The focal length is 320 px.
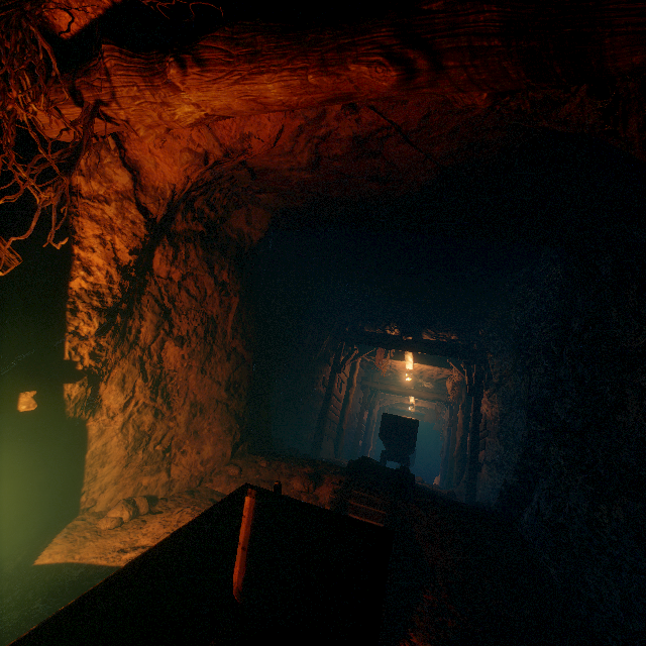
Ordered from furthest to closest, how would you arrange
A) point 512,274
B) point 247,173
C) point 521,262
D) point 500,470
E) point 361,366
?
point 361,366 > point 500,470 > point 512,274 > point 521,262 > point 247,173

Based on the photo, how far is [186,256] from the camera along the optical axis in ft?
14.4

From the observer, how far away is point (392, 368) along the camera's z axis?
14.5 metres

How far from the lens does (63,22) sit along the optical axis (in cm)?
190

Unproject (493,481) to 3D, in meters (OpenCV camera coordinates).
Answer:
(4.63, 4.33, 8.80)

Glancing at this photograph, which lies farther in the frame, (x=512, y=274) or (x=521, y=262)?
(x=512, y=274)

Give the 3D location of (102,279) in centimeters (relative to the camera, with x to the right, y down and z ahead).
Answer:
(-219, -44, 321)

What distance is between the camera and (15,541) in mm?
3174

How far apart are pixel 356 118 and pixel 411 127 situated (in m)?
0.48

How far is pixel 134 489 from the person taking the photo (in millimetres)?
4293

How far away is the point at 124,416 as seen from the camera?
4.09 metres

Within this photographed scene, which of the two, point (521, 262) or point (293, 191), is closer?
point (293, 191)

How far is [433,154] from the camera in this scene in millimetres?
3121

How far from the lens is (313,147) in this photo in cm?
338

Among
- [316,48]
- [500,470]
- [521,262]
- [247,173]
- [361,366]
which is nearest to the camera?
[316,48]

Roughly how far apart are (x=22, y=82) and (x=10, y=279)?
1518 millimetres

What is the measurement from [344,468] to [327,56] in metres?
5.37

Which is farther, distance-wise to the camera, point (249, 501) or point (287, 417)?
point (287, 417)

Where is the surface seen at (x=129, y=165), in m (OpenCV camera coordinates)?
(-1.80, -1.47, 3.00)

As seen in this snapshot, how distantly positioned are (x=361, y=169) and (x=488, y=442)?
9240 millimetres

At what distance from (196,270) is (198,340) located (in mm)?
1049

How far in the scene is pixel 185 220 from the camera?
164 inches

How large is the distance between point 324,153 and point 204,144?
1227mm
